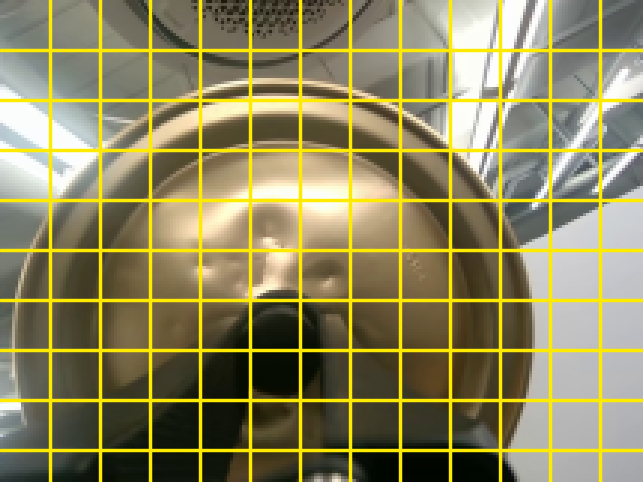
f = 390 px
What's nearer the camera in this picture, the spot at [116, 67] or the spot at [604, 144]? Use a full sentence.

In this photo, of the spot at [116, 67] and the spot at [604, 144], the one closer to the camera is the spot at [116, 67].

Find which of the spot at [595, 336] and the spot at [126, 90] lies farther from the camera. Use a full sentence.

Comparing how far the spot at [595, 336] and the spot at [126, 90] are from the camera, the farther is the spot at [126, 90].

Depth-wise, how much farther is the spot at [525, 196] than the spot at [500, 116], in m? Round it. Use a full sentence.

From the camera, the spot at [525, 196] is more distant than the spot at [500, 116] by 3.0 metres.

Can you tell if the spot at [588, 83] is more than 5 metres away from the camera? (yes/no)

No.

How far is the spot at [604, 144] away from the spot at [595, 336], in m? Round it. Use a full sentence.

Between the spot at [604, 144] and the spot at [595, 336], the distance is 5.6 metres.

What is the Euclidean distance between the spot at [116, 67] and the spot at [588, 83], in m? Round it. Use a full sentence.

distance from the spot at [116, 67] to the spot at [588, 83] is roughly 3.9 metres

